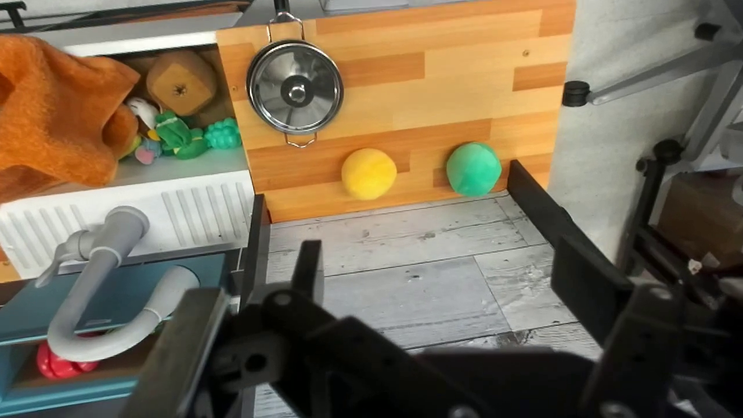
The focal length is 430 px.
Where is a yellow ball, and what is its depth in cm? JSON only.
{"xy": [370, 170], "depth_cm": 51.3}
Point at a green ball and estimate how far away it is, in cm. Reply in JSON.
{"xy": [473, 164], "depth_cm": 49.8}
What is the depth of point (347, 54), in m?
0.47
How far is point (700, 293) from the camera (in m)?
1.10
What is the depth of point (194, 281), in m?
0.47
